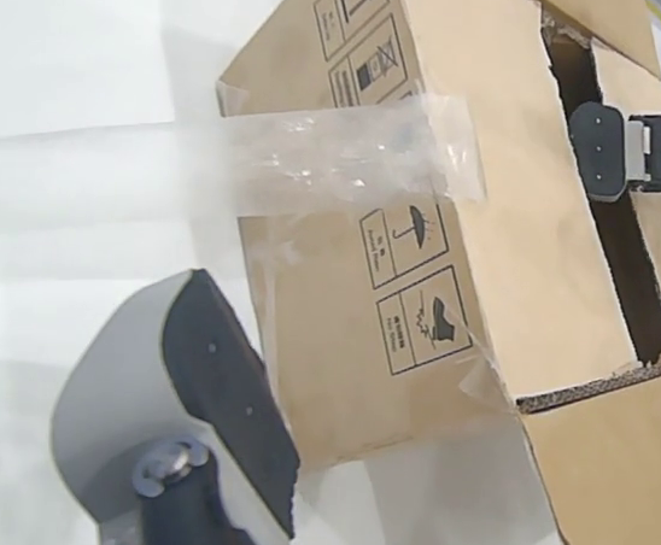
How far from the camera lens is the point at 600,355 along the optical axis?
0.24 m

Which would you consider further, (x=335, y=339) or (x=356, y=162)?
(x=335, y=339)

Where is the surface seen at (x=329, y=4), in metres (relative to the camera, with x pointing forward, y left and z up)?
(0.286, 0.001, 0.127)

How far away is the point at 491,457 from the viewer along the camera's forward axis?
0.41 metres

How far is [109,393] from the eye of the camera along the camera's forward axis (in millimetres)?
94

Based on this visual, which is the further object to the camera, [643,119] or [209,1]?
[209,1]

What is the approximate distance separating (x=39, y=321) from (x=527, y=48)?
26.7cm

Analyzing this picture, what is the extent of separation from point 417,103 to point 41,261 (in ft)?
0.61

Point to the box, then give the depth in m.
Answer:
(502, 229), 0.228 m

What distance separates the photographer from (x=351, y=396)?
259 mm

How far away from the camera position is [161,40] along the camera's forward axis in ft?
1.23

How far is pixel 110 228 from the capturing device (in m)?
0.32

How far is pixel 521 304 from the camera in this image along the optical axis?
0.22 m

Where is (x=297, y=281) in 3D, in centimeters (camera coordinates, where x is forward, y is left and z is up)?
(29.6, 1.5, -0.4)

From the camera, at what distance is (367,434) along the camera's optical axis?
0.820 feet

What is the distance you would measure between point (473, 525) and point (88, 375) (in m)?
0.35

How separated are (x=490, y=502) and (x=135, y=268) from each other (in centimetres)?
27.3
